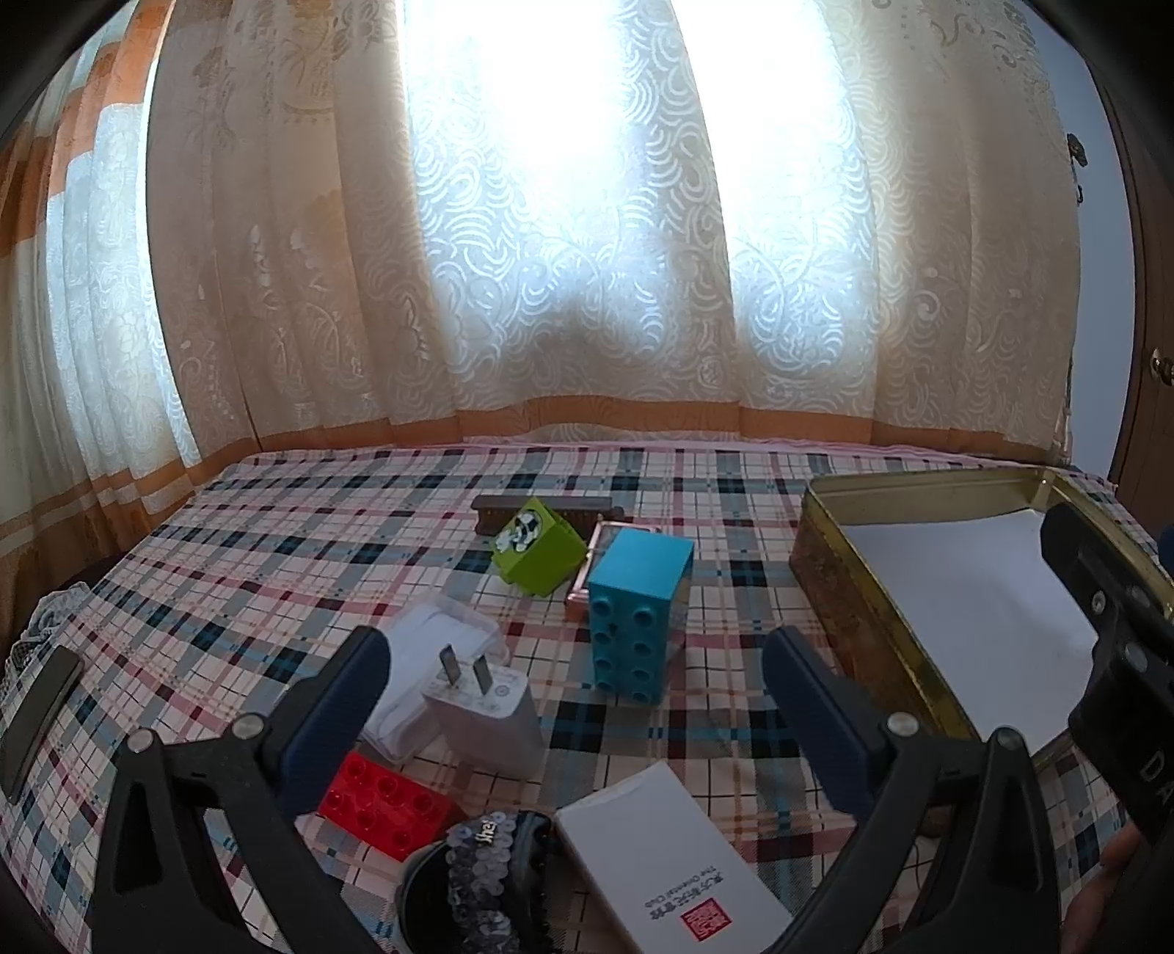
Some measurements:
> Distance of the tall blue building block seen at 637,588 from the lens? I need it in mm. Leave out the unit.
154
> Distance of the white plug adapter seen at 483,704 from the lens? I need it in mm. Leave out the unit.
133
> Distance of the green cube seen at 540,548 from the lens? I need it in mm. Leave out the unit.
230
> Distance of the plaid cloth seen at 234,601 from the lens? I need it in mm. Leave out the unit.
247
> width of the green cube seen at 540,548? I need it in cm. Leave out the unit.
4.4
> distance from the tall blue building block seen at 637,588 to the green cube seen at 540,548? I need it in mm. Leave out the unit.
86
